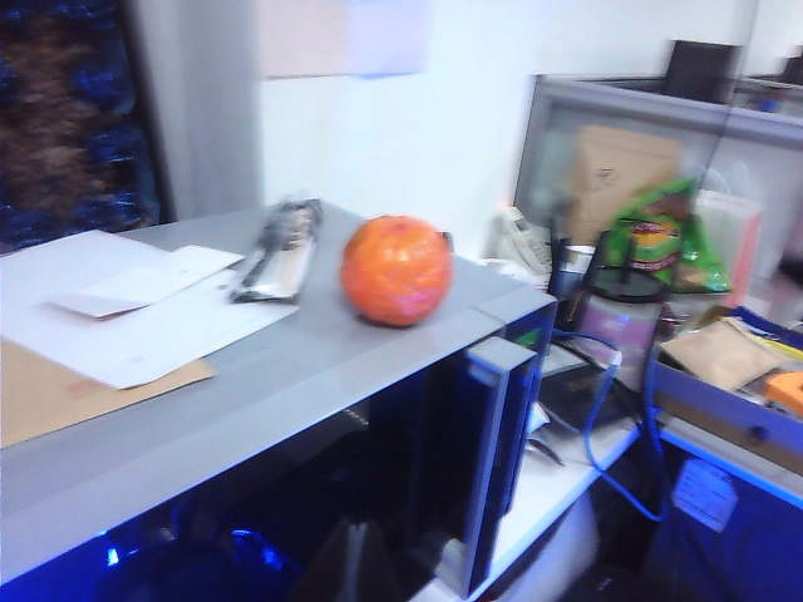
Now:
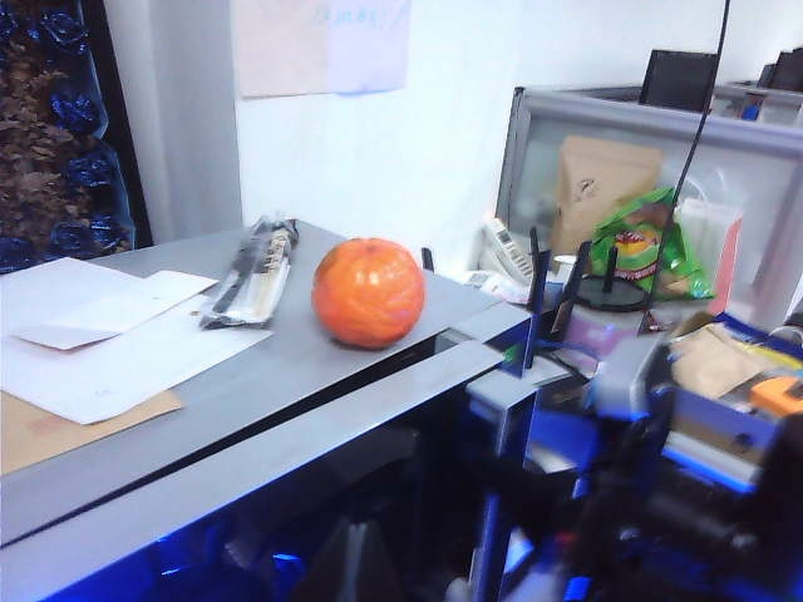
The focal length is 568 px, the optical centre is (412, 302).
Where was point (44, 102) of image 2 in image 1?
[72, 76]
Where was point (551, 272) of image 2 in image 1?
[568, 262]
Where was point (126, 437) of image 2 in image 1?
[160, 401]
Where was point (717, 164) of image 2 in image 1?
[737, 157]
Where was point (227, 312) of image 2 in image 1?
[256, 287]
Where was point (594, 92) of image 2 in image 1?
[614, 82]
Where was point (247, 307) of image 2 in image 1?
[275, 283]
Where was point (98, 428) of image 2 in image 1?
[133, 393]
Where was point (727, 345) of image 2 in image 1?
[743, 338]
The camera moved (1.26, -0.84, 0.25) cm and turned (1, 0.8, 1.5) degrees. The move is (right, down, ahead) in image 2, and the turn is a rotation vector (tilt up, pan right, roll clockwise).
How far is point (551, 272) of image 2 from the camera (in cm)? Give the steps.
In image 1: (568, 262)
Lens distortion: small
Corrected for the turn = (568, 262) rotated by (-1, -0.8, -1.5) degrees = (558, 268)
Parallax in x = 558 - 551 = 7 px, too small to triangulate
Estimated depth ≈ 107.6 cm
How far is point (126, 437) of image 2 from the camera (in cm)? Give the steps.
In image 1: (160, 401)
Lens distortion: small
Corrected for the turn = (160, 401) rotated by (-1, -0.8, -1.5) degrees = (152, 419)
Parallax in x = 152 - 126 = 26 px
Pixels from centre = 152 - 412 = -260 px
Depth = (focal length × move right - pixels from centre × move ahead) / parallax = (568 × 1.26 - (-260) × 0.25) / 26 = (715.68 - (-65)) / 26 = 780.68 / 26 = 30.0 cm
